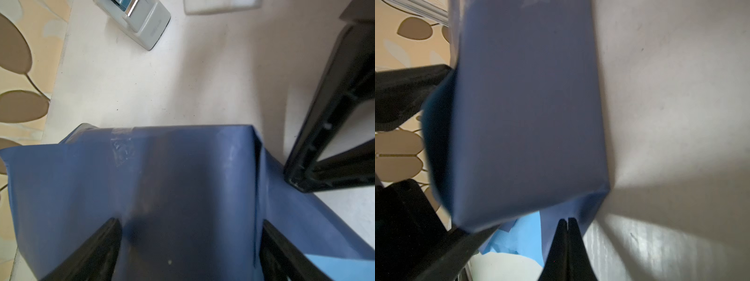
Please estimate how far the grey tape dispenser at (x=140, y=21) lies ahead of the gripper tips along its pointing axis. Measure in inches. Leave out the unit.
6.6
Describe the move, relative to the hand, that would put the fingertips at the paper at (x=185, y=170). Measure in inches. Leave out the unit. Count right and down and forward as positive.
[-0.1, -1.6, +0.0]
left/right + up/down from the gripper axis to the grey tape dispenser at (x=140, y=21)
Measure in inches. Leave out the unit. Positive means right and down.
[-2.2, -4.8]
